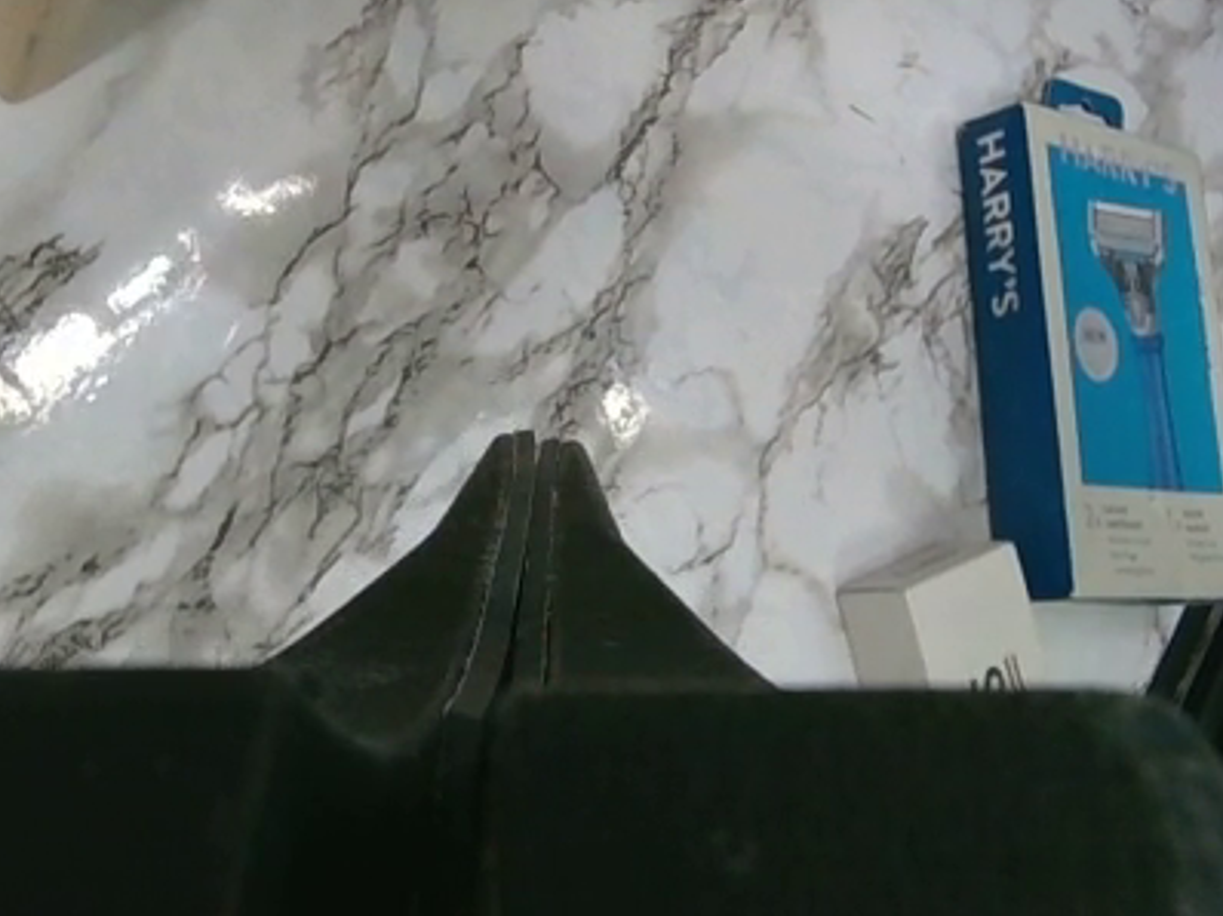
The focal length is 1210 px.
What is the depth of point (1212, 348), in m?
0.496
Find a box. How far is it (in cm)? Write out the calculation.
Position in the image: (1107, 416)
Endpoints: (1060, 83), (1128, 598)
Span in the image = √((1128 - 1060)² + (598 - 83)²) = 519 px
Actual span ≈ 20.8 cm
Distance from the camera = focal length × actual span / span in the image = 1210 × 20.8 / 519 = 48.5 cm
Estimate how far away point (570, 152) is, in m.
0.385
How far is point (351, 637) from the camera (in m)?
0.087
